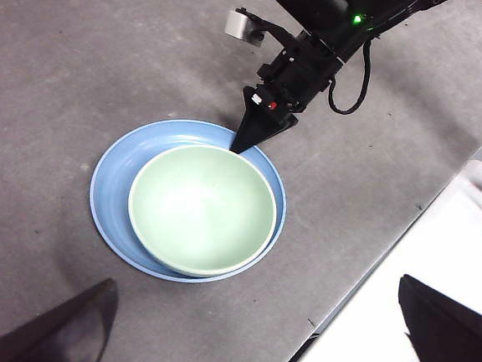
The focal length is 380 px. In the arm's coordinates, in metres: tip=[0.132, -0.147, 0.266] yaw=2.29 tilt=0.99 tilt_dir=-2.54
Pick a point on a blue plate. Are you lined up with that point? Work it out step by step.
Blue plate: pixel (122, 161)
Where the gripper would land if it went straight down: below the image
Offset right in the image ≈ -0.112 m
Offset up in the image ≈ 0.221 m
Image right, in the arm's axes = (cos(yaw), sin(yaw)) = (cos(2.29), sin(2.29)) = (-0.659, 0.752)
Image up, in the arm's axes = (-sin(yaw), cos(yaw)) = (-0.752, -0.659)
Move = offset right × image right + offset up × image up = -0.112 × (-0.659, 0.752) + 0.221 × (-0.752, -0.659) = (-0.092, -0.230) m
Target = tip + move = (0.132, -0.147) + (-0.092, -0.230) = (0.040, -0.377) m
Length of the move = √((-0.092)² + (-0.230)²) = 0.248 m
Lined up (within 0.02 m)? 0.248 ≥ 0.02, so no
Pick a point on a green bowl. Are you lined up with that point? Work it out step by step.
Green bowl: pixel (202, 204)
Where the gripper would land if it went straight down: below the image
Offset right in the image ≈ -0.023 m
Offset up in the image ≈ 0.186 m
Image right, in the arm's axes = (cos(yaw), sin(yaw)) = (cos(2.29), sin(2.29)) = (-0.659, 0.752)
Image up, in the arm's axes = (-sin(yaw), cos(yaw)) = (-0.752, -0.659)
Move = offset right × image right + offset up × image up = -0.023 × (-0.659, 0.752) + 0.186 × (-0.752, -0.659) = (-0.125, -0.140) m
Target = tip + move = (0.132, -0.147) + (-0.125, -0.140) = (0.007, -0.287) m
Length of the move = √((-0.125)² + (-0.140)²) = 0.188 m
Lined up (within 0.02 m)? 0.188 ≥ 0.02, so no
